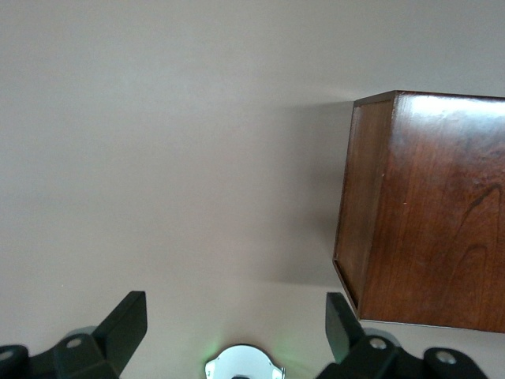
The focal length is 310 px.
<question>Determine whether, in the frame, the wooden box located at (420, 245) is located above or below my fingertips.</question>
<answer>above</answer>
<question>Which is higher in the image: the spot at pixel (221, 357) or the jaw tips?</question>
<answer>the jaw tips</answer>
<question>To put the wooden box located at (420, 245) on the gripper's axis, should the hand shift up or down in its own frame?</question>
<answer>down</answer>
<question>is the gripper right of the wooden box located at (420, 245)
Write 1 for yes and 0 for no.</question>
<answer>0</answer>
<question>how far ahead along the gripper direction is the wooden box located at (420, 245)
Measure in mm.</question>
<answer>277 mm</answer>
